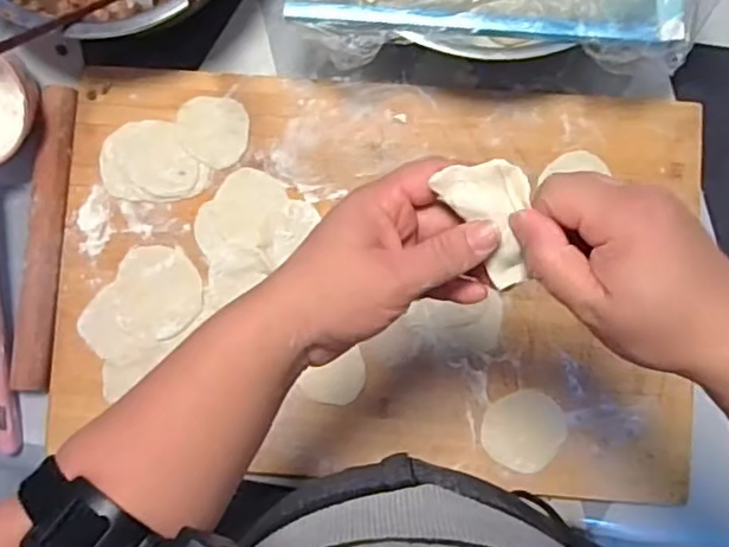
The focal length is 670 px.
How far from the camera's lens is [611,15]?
49.9cm

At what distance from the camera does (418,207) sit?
34.2 cm

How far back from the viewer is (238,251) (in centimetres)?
58.6

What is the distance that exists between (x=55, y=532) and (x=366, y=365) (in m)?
0.333

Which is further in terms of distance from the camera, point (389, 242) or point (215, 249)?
point (215, 249)

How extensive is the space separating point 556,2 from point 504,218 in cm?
26.6

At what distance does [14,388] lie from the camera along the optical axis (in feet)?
1.917

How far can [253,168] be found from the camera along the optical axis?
592 millimetres

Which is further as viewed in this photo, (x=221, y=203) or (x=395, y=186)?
(x=221, y=203)

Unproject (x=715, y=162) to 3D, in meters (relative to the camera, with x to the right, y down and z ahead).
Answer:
(0.317, -0.100, 0.603)

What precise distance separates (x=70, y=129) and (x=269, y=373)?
400 mm

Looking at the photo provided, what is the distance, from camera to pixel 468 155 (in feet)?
1.925

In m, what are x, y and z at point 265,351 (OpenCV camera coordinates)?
(-0.045, 0.036, 0.307)

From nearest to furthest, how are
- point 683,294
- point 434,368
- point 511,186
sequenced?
1. point 683,294
2. point 511,186
3. point 434,368

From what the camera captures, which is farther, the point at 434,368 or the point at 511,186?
the point at 434,368

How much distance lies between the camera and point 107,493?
0.280 meters

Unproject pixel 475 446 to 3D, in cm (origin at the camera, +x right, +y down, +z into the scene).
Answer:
(9.5, 14.9, 57.6)

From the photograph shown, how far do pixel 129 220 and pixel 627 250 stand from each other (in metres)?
0.448

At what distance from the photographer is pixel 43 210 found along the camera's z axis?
585 mm

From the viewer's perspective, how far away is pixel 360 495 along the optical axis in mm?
417

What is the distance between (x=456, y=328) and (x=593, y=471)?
0.172 metres

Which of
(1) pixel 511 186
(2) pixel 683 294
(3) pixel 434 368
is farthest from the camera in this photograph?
(3) pixel 434 368

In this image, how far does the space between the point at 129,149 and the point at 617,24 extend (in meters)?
0.414
